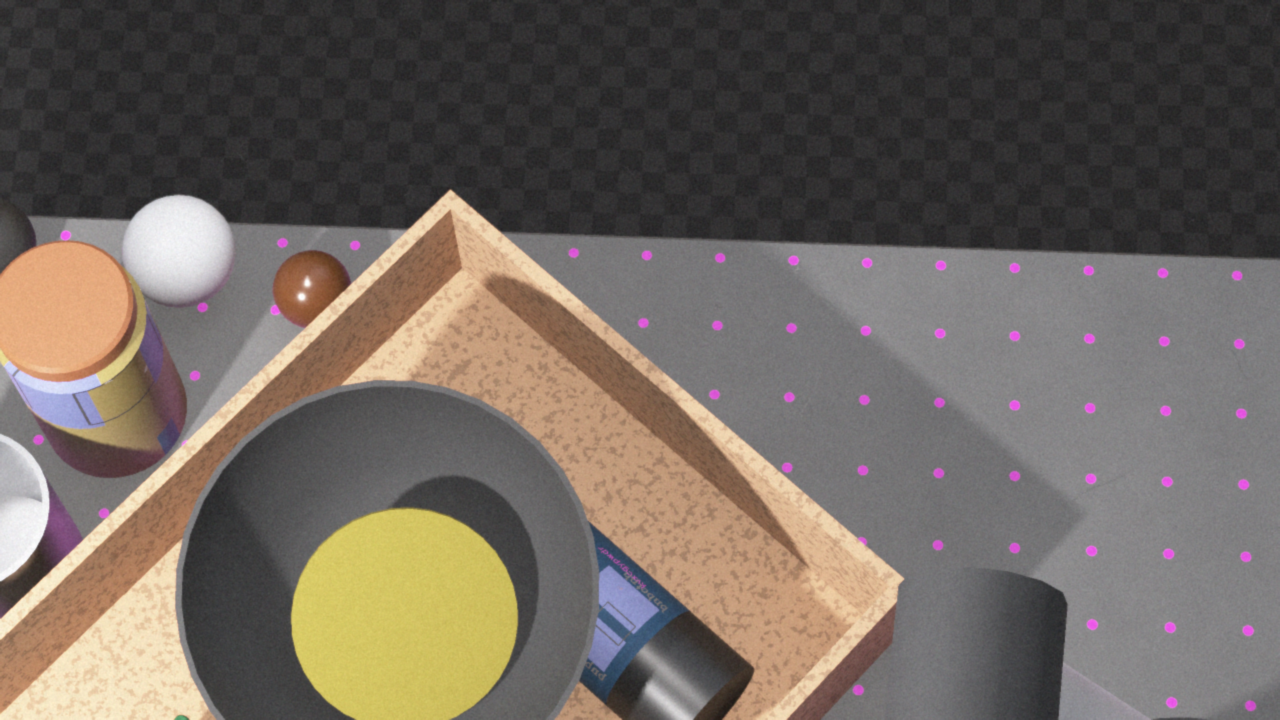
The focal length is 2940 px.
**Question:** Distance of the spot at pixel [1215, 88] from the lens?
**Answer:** 244 cm

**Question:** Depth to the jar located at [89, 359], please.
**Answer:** 134 cm

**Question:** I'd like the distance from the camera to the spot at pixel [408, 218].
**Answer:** 241 cm

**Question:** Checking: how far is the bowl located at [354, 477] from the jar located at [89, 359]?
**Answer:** 14 cm

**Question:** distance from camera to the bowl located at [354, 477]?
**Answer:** 139 cm

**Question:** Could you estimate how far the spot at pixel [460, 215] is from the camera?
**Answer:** 144 cm

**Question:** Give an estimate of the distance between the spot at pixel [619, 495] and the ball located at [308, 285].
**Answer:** 19 cm

